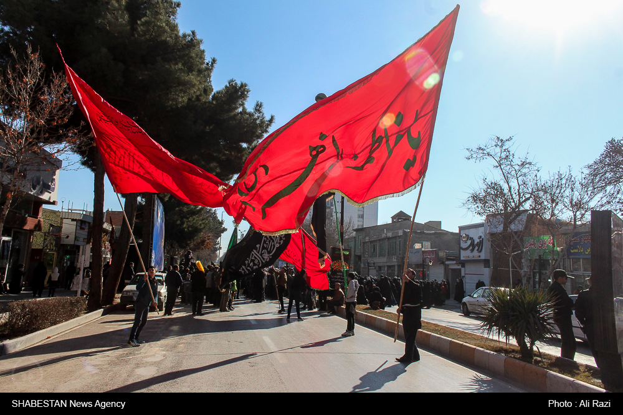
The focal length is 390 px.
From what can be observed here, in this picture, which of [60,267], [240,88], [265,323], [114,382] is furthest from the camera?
[60,267]

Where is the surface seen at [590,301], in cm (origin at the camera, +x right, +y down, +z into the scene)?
(509, 171, 714)

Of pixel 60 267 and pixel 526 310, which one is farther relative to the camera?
pixel 60 267

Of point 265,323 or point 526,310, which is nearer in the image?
point 526,310

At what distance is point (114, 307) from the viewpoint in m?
15.7

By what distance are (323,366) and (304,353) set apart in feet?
4.06

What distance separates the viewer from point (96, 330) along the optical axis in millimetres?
10641

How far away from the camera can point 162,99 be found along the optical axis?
561 inches

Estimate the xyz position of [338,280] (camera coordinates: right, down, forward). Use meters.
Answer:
(1.29, 3.51, 18.72)

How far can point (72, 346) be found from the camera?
816 cm

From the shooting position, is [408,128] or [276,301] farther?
[276,301]

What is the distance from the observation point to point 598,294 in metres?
5.65

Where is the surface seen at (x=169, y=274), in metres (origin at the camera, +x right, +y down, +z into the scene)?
(-5.06, 2.37, 13.94)

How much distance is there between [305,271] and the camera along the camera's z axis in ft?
44.4

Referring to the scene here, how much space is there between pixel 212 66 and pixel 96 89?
708 cm

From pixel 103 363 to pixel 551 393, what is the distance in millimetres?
7075

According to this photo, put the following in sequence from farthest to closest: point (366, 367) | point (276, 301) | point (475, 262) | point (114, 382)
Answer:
point (475, 262) → point (276, 301) → point (366, 367) → point (114, 382)

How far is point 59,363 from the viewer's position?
261 inches

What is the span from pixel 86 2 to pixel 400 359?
14566 mm

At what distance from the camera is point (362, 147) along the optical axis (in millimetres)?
6367

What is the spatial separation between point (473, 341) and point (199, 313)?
9.52 metres

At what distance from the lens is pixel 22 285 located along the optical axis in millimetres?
20266

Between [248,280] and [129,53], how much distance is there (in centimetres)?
1502
